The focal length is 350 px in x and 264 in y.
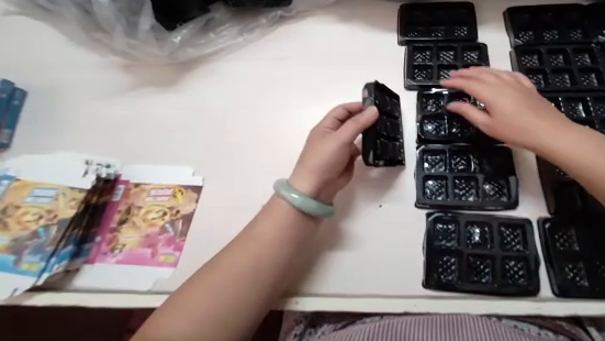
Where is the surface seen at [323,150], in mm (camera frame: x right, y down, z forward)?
(20, -25, 328)

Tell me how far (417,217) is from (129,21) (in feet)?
1.603

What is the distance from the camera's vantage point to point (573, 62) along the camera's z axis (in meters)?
0.376

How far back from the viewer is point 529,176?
0.378 meters

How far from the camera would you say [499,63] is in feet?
1.359

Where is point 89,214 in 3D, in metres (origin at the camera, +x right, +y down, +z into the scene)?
(-0.243, 0.060, 0.499)

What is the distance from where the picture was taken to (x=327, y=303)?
0.403 m

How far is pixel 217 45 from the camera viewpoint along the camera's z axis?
524 millimetres

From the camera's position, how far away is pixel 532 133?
0.889 ft

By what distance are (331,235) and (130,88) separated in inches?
15.94

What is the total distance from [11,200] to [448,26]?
2.058 feet

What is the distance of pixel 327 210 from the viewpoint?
13.59 inches

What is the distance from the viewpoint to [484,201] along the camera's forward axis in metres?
0.382

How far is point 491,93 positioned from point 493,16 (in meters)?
0.276

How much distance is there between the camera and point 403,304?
384mm

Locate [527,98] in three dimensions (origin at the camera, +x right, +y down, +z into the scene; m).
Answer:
(0.208, -0.085, 0.282)
